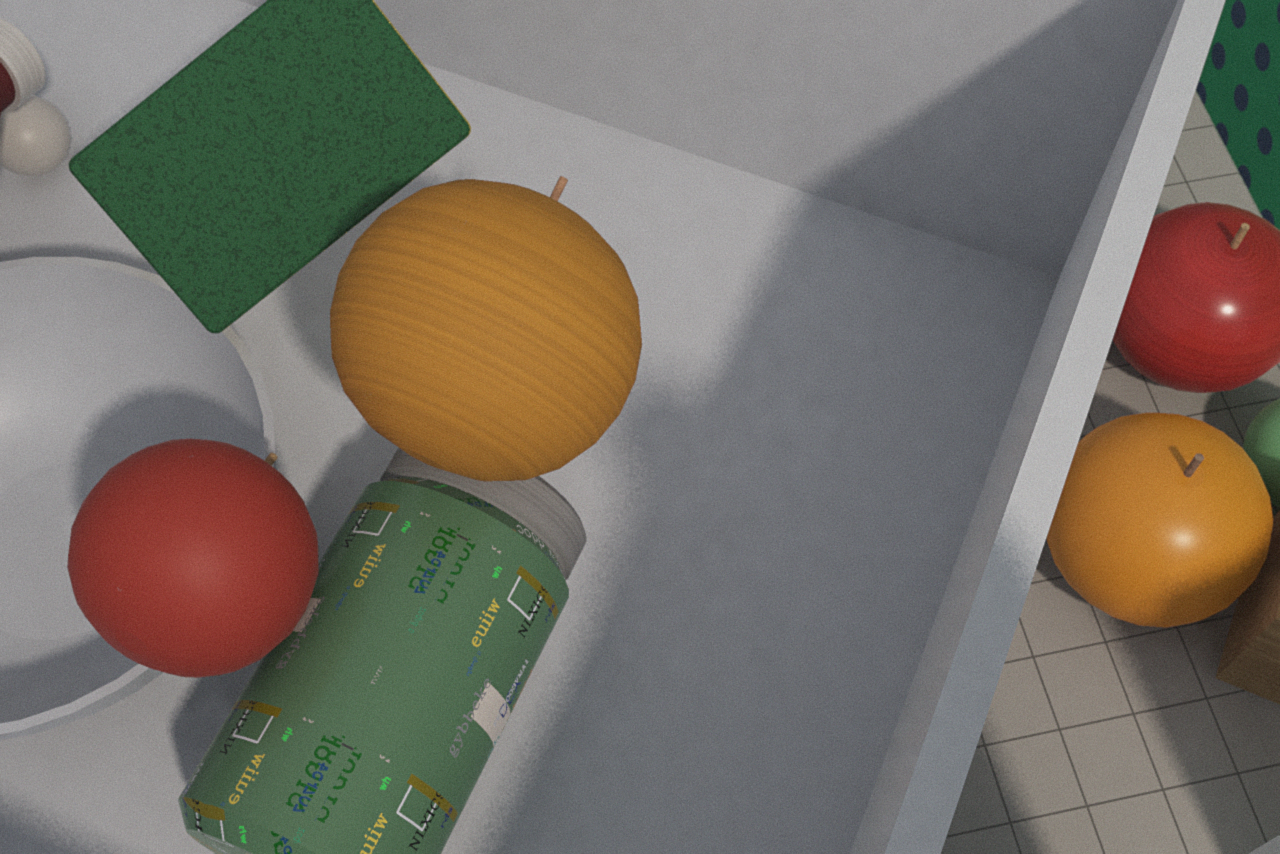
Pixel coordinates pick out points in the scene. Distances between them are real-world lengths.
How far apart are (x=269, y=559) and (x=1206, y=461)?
10.48 inches

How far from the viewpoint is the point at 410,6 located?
550 millimetres

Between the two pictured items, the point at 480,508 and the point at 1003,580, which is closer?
the point at 1003,580

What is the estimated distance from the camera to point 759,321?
0.515m

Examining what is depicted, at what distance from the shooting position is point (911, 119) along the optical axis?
48.9 centimetres

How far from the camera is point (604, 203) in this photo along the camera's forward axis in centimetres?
54.1

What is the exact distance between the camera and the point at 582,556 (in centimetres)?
47.1

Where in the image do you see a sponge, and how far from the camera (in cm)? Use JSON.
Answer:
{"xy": [269, 150], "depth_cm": 41.8}

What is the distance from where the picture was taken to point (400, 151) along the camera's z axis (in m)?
0.421

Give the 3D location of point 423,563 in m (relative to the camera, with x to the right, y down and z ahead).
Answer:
(-0.058, 0.037, 0.390)

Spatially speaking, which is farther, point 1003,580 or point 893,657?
point 893,657

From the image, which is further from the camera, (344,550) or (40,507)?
(40,507)

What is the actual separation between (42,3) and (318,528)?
0.906 feet

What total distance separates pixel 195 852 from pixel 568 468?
166mm

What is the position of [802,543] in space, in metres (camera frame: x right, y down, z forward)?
(0.053, 0.038, 0.473)

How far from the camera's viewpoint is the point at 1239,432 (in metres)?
0.495

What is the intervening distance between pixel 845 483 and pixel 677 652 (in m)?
0.082

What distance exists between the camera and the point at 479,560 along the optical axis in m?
0.394
